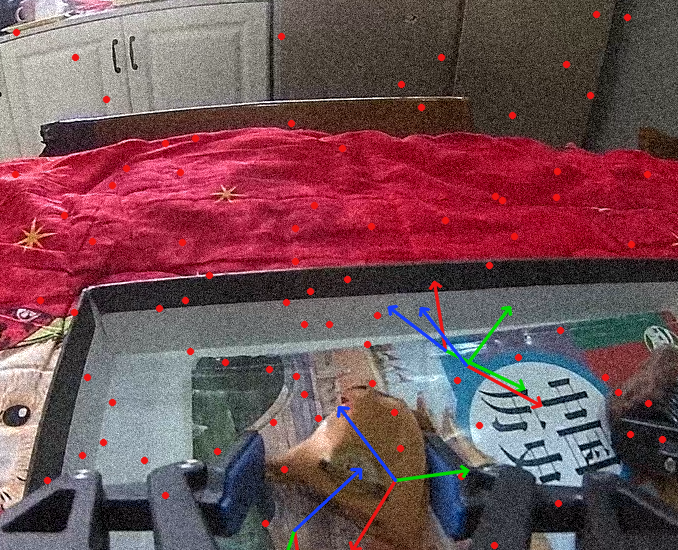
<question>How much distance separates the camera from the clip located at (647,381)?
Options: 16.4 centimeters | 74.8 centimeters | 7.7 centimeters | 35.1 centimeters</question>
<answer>16.4 centimeters</answer>
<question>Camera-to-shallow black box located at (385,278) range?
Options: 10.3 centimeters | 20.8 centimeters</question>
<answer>20.8 centimeters</answer>
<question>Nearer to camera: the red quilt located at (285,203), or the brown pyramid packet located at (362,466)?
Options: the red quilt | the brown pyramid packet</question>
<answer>the brown pyramid packet</answer>
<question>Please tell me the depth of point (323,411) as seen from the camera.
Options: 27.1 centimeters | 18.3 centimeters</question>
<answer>18.3 centimeters</answer>
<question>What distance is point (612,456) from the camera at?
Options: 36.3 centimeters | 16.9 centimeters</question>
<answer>16.9 centimeters</answer>
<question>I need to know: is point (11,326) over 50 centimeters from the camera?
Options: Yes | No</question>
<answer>No</answer>
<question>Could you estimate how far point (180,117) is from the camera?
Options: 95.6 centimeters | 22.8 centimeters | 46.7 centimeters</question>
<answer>46.7 centimeters</answer>
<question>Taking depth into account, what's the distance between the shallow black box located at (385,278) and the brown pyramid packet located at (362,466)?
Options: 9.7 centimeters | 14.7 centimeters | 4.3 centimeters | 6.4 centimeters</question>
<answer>9.7 centimeters</answer>
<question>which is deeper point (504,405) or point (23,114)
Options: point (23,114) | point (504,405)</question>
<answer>point (23,114)</answer>
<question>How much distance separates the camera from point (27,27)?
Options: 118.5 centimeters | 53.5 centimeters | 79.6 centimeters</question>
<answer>118.5 centimeters</answer>
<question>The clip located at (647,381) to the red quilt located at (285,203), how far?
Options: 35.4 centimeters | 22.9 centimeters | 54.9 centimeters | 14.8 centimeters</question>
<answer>22.9 centimeters</answer>
